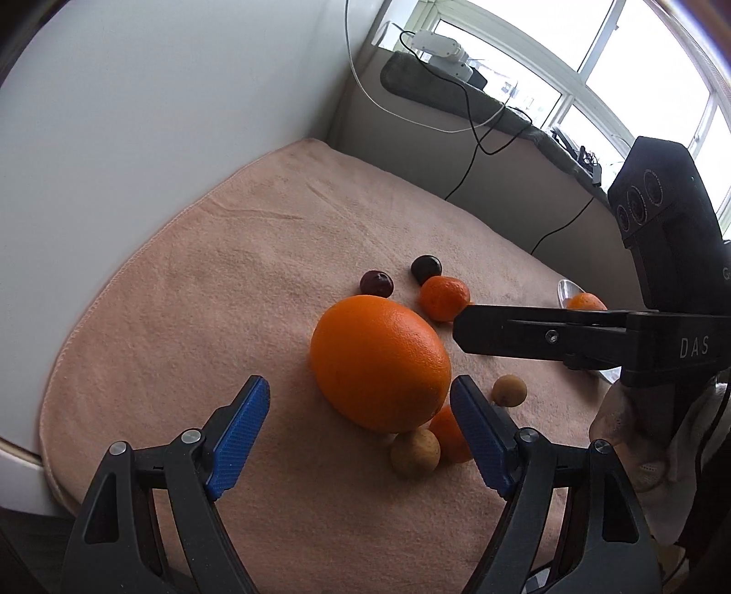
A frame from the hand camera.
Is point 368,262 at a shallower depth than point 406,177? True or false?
true
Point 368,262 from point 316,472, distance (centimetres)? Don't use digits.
sixteen centimetres
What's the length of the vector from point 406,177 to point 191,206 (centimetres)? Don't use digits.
forty-three centimetres
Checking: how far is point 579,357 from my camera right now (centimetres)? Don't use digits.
seven centimetres
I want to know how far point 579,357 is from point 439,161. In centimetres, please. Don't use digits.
forty-nine centimetres
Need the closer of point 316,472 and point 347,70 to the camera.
point 316,472
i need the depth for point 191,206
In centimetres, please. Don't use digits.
eighteen centimetres
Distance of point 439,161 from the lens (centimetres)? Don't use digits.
forty-seven centimetres
